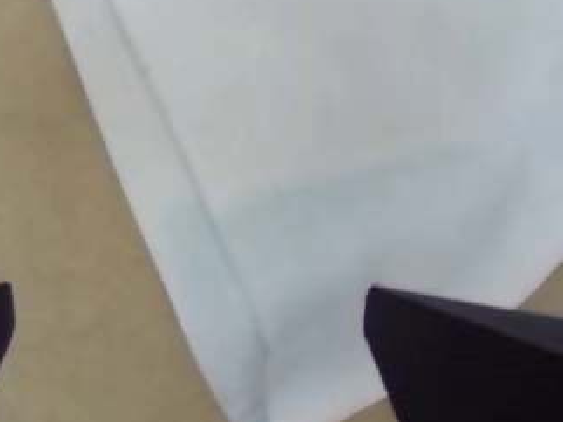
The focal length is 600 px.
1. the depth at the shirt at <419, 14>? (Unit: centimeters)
Looks like 18.0 centimeters.
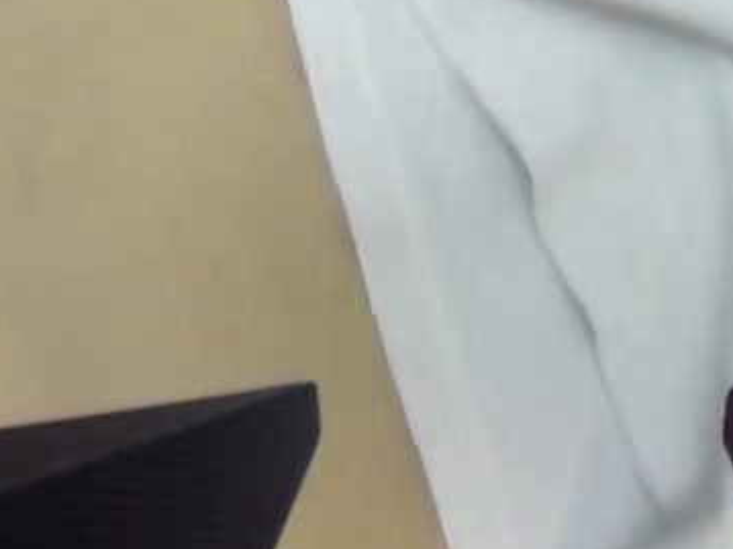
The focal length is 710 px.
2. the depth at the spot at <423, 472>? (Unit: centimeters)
Looks like 23.9 centimeters.
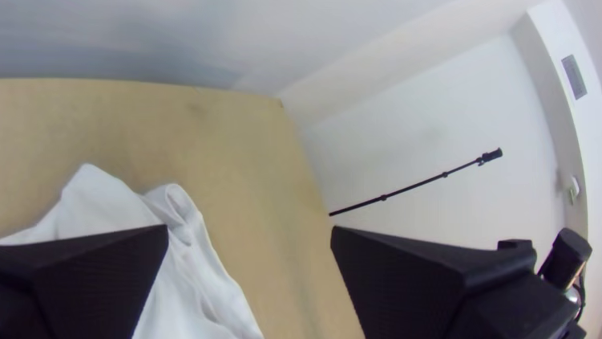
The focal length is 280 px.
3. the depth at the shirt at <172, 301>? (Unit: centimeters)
Looks like 22.9 centimeters.
